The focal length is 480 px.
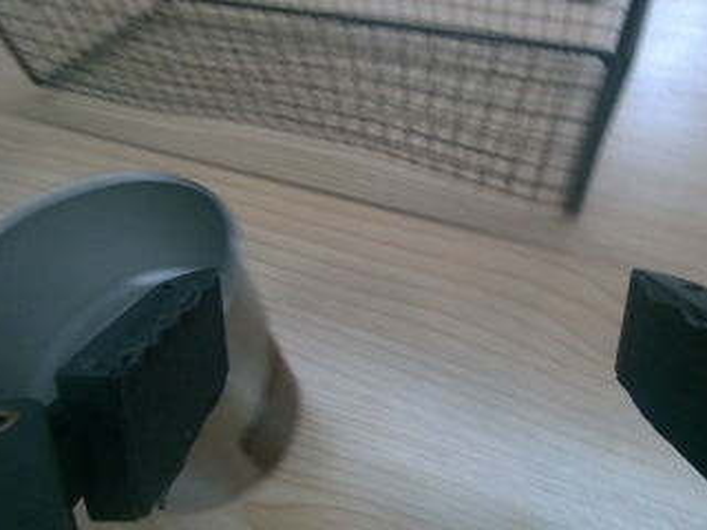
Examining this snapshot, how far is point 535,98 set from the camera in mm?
278

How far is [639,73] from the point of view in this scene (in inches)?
11.02

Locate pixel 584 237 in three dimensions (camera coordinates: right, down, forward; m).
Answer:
(0.104, -0.012, 0.209)

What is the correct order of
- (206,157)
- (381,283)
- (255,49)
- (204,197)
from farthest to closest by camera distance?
(255,49) > (206,157) > (381,283) > (204,197)

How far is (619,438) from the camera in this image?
6.10 inches

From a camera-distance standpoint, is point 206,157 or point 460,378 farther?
point 206,157

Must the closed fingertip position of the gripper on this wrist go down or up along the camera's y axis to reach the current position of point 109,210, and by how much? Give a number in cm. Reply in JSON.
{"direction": "up", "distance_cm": 2.5}

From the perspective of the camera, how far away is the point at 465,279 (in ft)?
0.669

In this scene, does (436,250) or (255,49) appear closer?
(436,250)

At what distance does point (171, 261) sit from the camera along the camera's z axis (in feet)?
0.528

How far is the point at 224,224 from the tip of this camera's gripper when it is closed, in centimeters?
5.4

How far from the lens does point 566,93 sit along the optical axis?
0.276 meters

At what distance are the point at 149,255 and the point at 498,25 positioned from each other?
30.4 cm

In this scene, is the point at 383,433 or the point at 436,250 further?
the point at 436,250

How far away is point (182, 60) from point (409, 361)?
0.301 m

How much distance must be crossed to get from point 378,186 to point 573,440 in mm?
148

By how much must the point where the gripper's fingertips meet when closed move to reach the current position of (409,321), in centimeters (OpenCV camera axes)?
(0.8, 1.4, 8.3)

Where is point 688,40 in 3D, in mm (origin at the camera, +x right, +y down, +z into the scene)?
(216, -145, 296)

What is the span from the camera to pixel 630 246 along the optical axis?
0.664 feet

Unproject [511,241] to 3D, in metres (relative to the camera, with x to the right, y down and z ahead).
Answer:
(0.072, -0.011, 0.213)

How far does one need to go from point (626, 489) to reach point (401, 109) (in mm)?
225

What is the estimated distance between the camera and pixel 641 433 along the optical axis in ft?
0.508

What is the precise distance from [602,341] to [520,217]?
2.73 inches

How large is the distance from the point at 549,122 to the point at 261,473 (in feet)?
0.748

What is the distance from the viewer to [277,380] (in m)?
0.156

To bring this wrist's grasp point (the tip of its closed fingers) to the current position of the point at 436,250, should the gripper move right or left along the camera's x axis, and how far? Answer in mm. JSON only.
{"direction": "right", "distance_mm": 23}

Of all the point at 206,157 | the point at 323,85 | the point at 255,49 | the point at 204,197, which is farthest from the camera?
the point at 255,49
